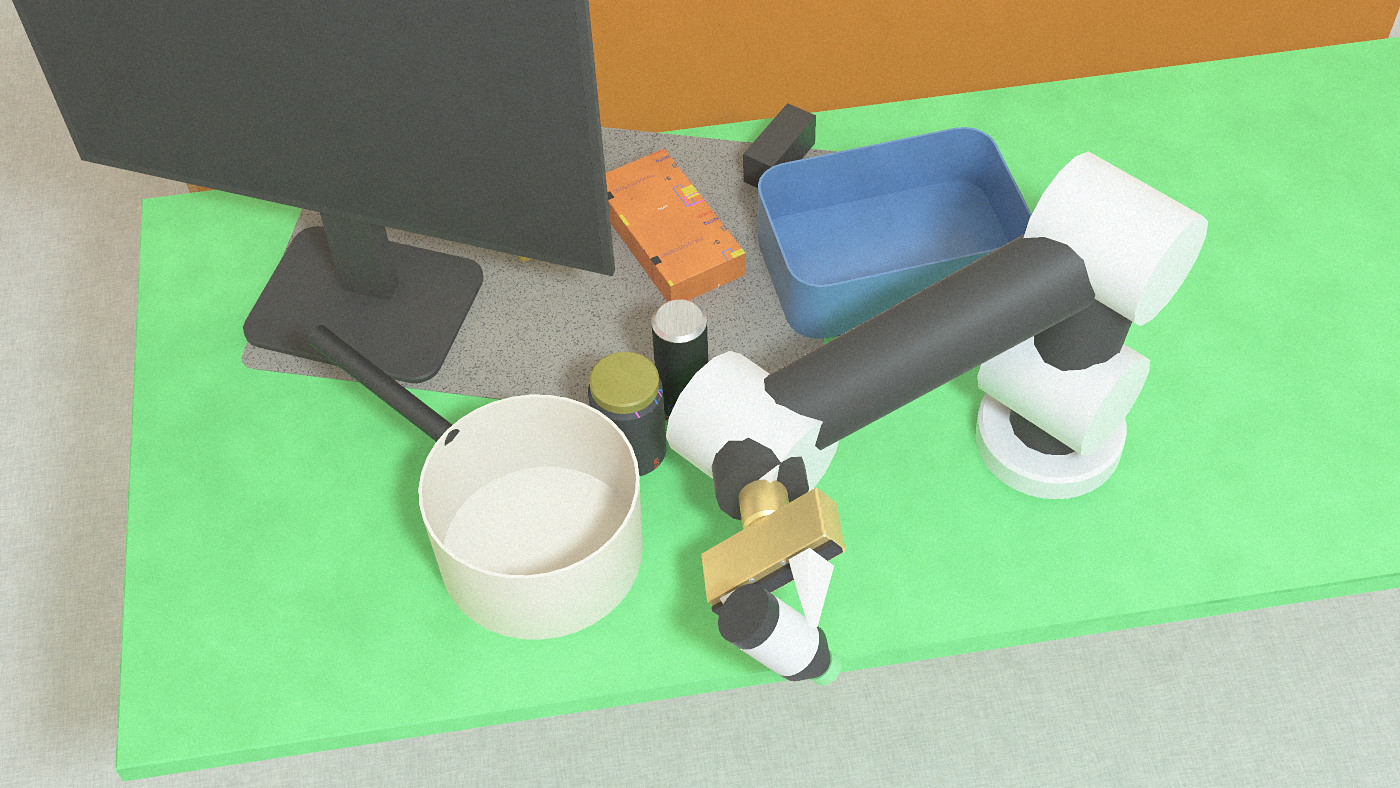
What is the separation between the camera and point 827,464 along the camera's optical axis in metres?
1.652

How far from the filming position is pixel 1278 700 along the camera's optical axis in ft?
7.958

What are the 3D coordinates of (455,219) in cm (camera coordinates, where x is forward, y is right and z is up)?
(171.5, -23.6, 16.8)

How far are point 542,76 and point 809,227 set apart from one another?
49.0 centimetres

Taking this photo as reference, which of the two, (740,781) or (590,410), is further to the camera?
(740,781)

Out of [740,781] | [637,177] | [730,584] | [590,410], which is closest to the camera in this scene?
[730,584]

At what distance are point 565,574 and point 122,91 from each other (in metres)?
0.648

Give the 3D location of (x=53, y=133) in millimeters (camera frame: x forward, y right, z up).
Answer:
(3146, -1145, 461)

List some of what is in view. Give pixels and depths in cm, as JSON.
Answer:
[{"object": "block", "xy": [780, 143], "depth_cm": 195.1}, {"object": "can", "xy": [678, 346], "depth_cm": 168.3}]

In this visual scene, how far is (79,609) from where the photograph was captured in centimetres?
256.1

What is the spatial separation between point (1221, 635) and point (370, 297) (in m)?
1.315

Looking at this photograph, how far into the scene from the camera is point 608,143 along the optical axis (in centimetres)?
201.9

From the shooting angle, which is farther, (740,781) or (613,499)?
(740,781)

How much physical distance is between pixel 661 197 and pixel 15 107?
1.765m

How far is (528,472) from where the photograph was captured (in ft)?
5.736

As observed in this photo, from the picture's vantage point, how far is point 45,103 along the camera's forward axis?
319.2cm

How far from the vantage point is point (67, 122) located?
1.781 m

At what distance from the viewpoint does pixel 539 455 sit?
1737 mm
